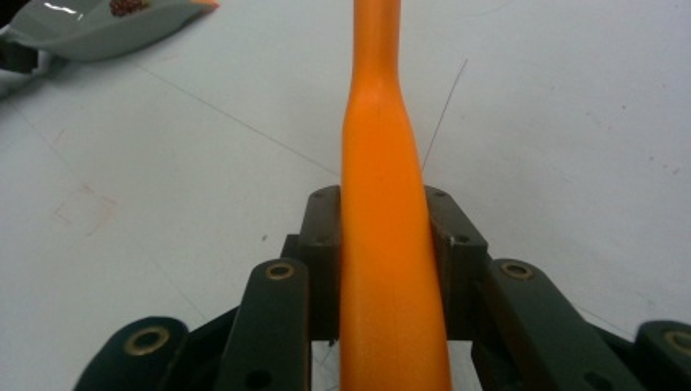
Operator: which one is more distant the spot at (235,83) or the spot at (408,372)
Answer in a sentence.
Robot: Out of the spot at (235,83) and the spot at (408,372), the one further from the camera is the spot at (235,83).
Operator: need distance the spot at (48,119) to the spot at (654,82)
Answer in a sentence.
Robot: The distance of the spot at (48,119) from the spot at (654,82) is about 40.5 cm.
Operator: Check whether the distance from the camera to the spot at (623,282) is below 30 cm. Answer yes or no.
Robot: Yes.
Operator: Along the viewing direction, how far away is the spot at (31,77)? Answer in a sentence.
Robot: From where the picture was taken, the spot at (31,77) is about 33.2 cm away.
